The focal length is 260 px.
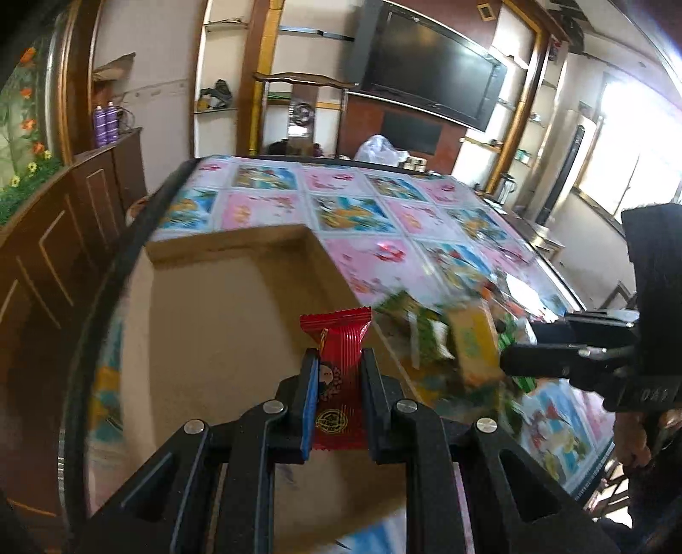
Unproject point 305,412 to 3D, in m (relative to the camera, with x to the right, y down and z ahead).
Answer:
(-0.011, 0.040, 0.076)

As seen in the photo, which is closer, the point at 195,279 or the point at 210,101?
the point at 195,279

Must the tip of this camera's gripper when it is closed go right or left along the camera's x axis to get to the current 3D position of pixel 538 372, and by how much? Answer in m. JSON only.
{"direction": "right", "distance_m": 0.103}

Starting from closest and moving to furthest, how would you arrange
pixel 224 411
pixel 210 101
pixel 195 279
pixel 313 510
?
1. pixel 313 510
2. pixel 224 411
3. pixel 195 279
4. pixel 210 101

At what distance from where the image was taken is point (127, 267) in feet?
0.82

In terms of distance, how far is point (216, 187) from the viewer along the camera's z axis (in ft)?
1.39

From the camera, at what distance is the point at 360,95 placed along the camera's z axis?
1.26 meters

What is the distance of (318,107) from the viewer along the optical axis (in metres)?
1.33

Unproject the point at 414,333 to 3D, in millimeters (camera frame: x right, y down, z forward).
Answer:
(69, 43, 233)

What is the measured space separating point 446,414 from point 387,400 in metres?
0.17

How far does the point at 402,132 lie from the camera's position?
1577mm

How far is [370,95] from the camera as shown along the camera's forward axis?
1.24 meters

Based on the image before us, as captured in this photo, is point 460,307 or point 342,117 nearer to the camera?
point 460,307

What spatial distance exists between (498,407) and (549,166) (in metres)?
3.10

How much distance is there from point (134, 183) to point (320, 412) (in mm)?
1665

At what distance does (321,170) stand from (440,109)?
4.793ft

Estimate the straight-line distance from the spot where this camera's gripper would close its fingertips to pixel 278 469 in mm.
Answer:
106

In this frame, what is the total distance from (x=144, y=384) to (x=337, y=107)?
5.635ft

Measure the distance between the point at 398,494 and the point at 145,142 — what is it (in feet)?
6.04

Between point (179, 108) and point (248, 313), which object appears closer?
point (248, 313)

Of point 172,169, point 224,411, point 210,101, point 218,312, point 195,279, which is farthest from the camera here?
point 172,169

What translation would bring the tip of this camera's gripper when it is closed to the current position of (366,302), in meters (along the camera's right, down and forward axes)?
(0.030, -0.017, 0.161)

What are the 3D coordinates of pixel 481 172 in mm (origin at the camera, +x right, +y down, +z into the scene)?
(1351, -1091, 2059)

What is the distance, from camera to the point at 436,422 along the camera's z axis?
67 mm

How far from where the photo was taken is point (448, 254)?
0.41m

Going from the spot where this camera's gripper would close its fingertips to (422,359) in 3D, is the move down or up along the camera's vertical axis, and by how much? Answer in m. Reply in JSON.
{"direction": "down", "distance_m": 0.031}

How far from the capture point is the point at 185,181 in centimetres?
42.2
